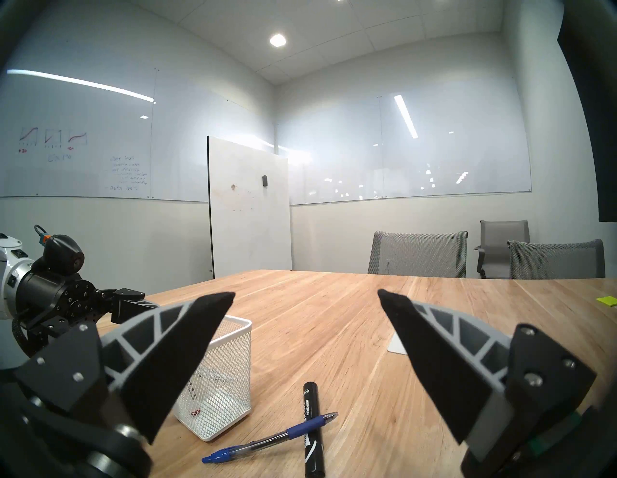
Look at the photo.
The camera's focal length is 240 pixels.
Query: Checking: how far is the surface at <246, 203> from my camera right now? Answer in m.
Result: 2.446 m
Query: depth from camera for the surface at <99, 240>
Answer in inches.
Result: 60.3 in
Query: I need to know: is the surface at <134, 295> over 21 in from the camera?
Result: No
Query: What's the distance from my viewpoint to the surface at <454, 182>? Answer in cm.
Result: 224.7 cm
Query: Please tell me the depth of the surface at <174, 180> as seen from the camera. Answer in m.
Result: 2.046 m
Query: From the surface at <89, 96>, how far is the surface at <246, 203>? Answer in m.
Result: 1.643 m
